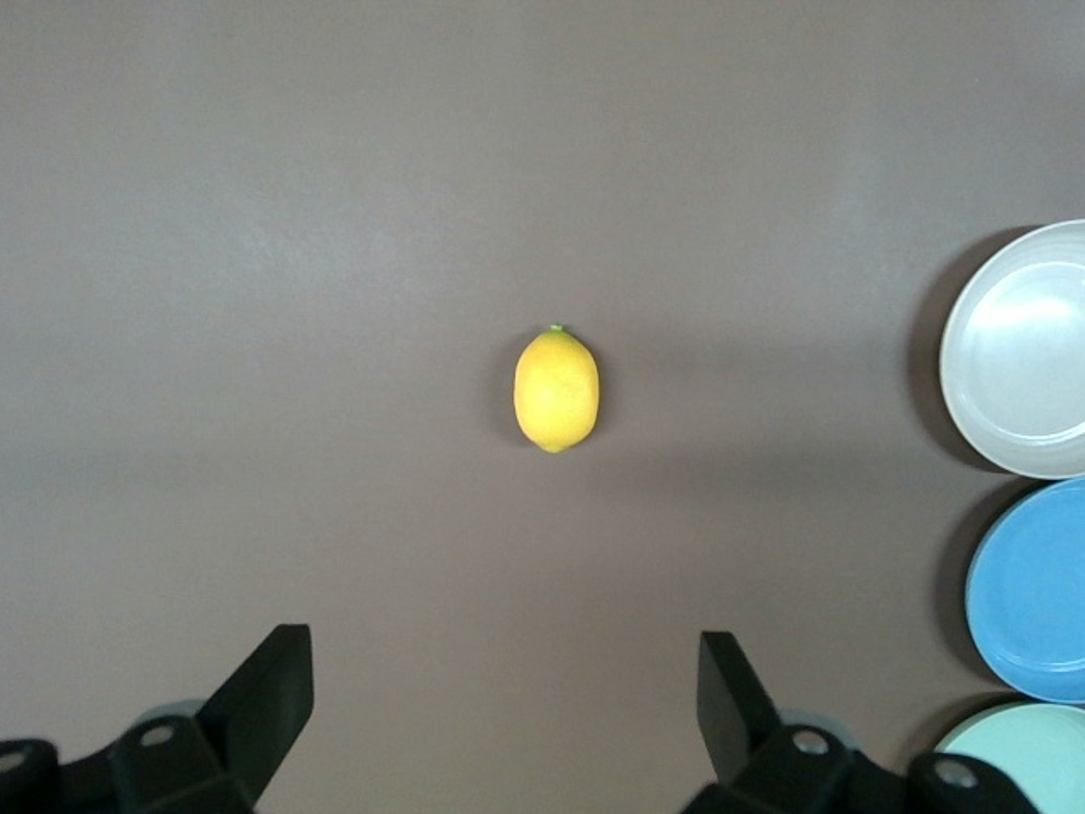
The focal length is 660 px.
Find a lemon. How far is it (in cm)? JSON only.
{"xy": [555, 390], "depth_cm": 46.0}
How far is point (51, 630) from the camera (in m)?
0.544
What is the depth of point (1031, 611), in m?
0.547
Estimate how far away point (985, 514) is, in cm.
54.1
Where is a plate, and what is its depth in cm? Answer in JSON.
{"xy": [1011, 363], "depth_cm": 51.2}
